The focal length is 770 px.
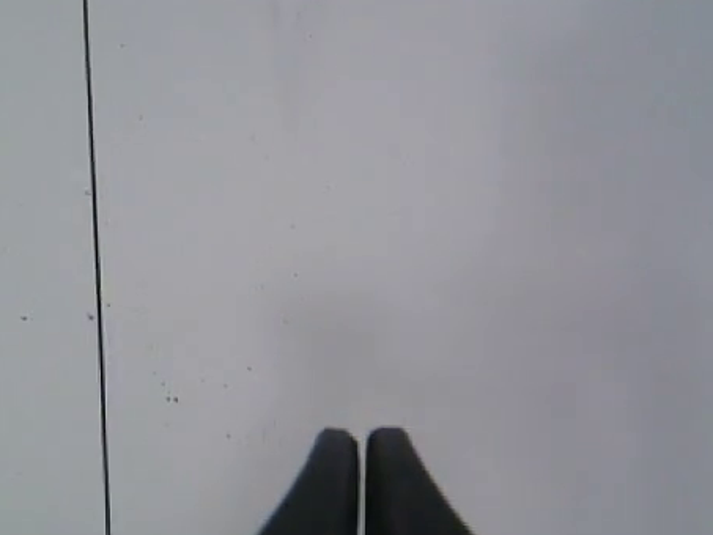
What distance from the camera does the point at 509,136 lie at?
0.649 metres

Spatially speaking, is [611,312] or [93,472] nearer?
[611,312]

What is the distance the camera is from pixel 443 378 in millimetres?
671

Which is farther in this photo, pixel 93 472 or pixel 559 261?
pixel 93 472

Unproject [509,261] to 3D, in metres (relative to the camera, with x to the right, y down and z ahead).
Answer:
(0.129, -0.005, 0.650)

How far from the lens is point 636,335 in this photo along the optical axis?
0.621m

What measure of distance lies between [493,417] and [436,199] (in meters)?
0.194

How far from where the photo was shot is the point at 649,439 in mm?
622

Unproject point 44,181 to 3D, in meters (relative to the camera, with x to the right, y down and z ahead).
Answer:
(-0.313, -0.086, 0.791)

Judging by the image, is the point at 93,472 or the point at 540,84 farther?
the point at 93,472

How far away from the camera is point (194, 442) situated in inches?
29.54

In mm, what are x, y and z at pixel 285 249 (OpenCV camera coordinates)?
(-65, -17, 711)

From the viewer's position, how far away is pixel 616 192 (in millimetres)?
624

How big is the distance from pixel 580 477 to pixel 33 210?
583 mm

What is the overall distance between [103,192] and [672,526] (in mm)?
592

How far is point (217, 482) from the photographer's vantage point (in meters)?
0.745

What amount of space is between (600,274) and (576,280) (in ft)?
0.063

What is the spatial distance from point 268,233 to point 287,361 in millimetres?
119

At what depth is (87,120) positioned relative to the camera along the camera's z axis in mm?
771

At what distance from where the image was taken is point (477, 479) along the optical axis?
666 millimetres

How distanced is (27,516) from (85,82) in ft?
1.518
